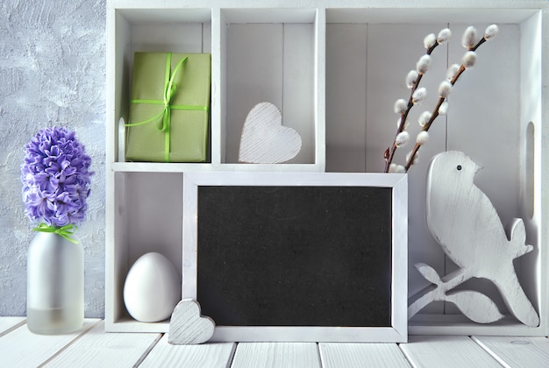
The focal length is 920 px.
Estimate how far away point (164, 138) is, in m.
0.86
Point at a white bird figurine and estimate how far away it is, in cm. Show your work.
Position in the image: (475, 230)
Endpoints: (433, 159), (531, 325)
Size in pixels = √((531 − 433)² + (325 − 159)²) = 193 px
True size ≈ 17.9 cm
Distance = focal length × true size / size in pixels = 920 × 17.9 / 193 = 85.3 cm
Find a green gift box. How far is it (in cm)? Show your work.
Position in the image: (169, 108)
Endpoints: (161, 161), (176, 53)
Size in pixels = √((176 − 161)² + (161 − 53)²) = 109 px
True size ≈ 10.2 cm
Distance = focal length × true size / size in pixels = 920 × 10.2 / 109 = 86.1 cm
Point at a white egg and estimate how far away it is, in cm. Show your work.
Position in the image: (152, 288)
Endpoints: (147, 322), (156, 252)
Size in pixels = √((156 − 147)² + (322 − 252)²) = 71 px
True size ≈ 6.5 cm
Distance = focal length × true size / size in pixels = 920 × 6.5 / 71 = 84.2 cm
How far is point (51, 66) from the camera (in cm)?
91.8
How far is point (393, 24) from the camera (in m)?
0.91
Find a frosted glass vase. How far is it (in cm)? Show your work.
Position in the image: (54, 285)
Endpoints: (54, 233), (55, 334)
Size in pixels = √((55 − 54)² + (334 − 233)²) = 101 px
True size ≈ 9.2 cm
Distance = focal length × true size / size in pixels = 920 × 9.2 / 101 = 83.8 cm
